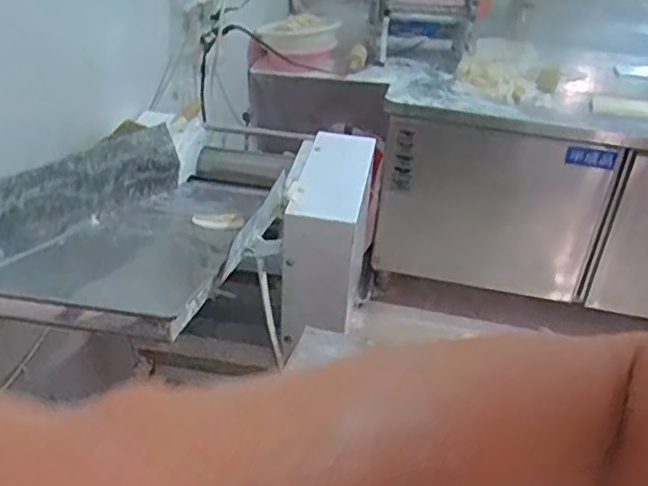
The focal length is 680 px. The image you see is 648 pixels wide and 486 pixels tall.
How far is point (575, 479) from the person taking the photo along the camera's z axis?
31.6 centimetres

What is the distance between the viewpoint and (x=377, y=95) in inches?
85.76

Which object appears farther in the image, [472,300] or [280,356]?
[472,300]

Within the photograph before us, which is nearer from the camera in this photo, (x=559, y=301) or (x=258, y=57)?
(x=258, y=57)

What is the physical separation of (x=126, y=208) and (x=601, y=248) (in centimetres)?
193.3

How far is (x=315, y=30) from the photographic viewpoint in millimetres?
2268

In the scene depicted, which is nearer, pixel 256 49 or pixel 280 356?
pixel 280 356

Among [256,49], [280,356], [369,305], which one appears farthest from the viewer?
[369,305]

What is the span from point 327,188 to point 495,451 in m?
1.096

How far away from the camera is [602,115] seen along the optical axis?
242.3cm

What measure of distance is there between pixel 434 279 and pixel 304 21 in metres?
1.073

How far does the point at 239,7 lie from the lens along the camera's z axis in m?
1.760

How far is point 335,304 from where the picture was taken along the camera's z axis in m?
1.312

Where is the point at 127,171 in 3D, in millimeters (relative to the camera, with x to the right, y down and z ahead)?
(-331, -121, 1143)

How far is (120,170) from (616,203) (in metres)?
1.864

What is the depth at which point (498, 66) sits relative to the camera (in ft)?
8.281

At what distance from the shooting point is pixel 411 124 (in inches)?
86.47

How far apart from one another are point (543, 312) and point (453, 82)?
100.8 centimetres

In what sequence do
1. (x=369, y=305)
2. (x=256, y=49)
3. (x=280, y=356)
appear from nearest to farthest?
(x=280, y=356), (x=256, y=49), (x=369, y=305)

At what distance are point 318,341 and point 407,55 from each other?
65.88 inches

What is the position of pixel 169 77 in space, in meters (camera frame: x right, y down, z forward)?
(-0.373, -0.400, 1.637)

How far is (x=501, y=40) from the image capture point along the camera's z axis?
2582mm

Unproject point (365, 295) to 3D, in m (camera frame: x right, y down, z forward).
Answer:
(0.156, 0.198, 2.554)
